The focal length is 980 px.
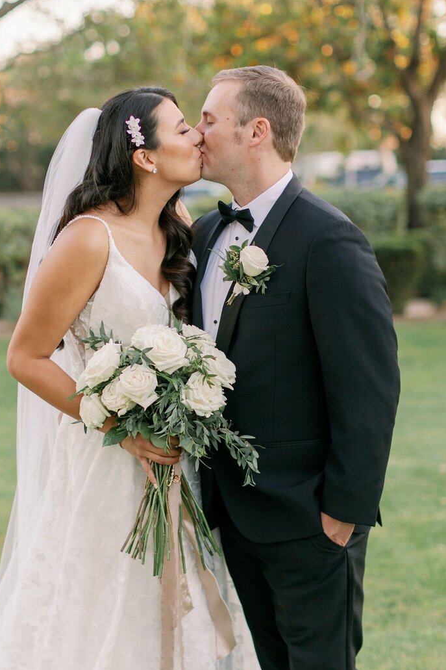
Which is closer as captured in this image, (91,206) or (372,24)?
(91,206)

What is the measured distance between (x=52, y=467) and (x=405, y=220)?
1537 cm

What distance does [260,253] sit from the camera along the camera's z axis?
2.65 metres

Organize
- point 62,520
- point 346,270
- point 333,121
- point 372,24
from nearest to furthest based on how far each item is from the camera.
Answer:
point 346,270
point 62,520
point 372,24
point 333,121

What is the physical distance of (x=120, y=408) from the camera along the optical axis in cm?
260

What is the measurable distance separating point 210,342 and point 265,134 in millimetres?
633

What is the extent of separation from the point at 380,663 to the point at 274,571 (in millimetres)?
1844

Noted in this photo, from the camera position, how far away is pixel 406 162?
17.7 metres

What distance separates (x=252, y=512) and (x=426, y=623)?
2.37 meters

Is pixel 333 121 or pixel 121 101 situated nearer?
pixel 121 101

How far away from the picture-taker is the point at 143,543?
282 cm

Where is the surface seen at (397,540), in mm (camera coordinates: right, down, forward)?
(1052, 1239, 5911)

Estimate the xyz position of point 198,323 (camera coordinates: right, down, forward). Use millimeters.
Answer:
(-77, -34, 3021)

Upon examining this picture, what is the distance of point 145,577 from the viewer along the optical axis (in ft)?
9.80

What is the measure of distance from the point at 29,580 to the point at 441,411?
6.58 m

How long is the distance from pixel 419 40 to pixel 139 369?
15051 mm

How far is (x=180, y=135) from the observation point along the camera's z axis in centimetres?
298

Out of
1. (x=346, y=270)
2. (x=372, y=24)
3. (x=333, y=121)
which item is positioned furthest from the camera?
(x=333, y=121)

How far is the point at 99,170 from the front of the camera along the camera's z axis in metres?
3.03

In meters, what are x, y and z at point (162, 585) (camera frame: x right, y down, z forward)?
(-0.18, 0.76, 2.93)

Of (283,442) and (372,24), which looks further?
(372,24)

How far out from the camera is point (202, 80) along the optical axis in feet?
48.9

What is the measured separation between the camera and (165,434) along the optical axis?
8.51ft
